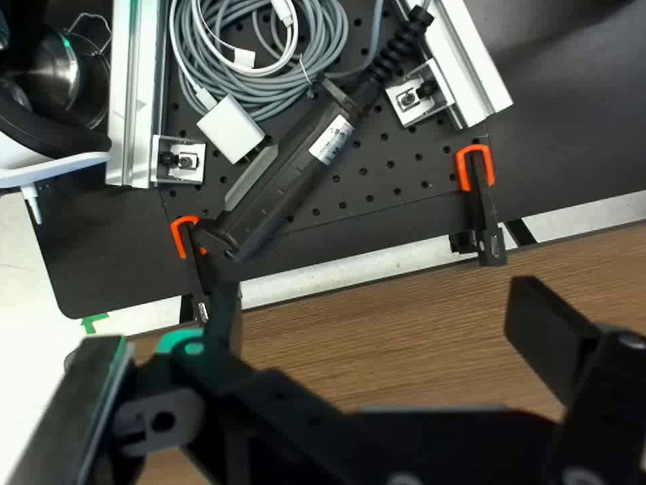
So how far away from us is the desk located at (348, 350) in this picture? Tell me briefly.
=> The desk located at (348, 350) has a depth from the camera of 50.6 centimeters.
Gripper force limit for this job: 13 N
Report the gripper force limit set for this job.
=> 13 N
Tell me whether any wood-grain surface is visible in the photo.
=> Yes, a brown wood-grain surface is visible.
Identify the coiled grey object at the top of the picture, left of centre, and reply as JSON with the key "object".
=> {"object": "cable"}
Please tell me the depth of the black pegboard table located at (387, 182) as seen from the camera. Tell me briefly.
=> The black pegboard table located at (387, 182) is at a depth of 47.0 centimeters.
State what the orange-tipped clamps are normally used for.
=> Holding things firmly in place
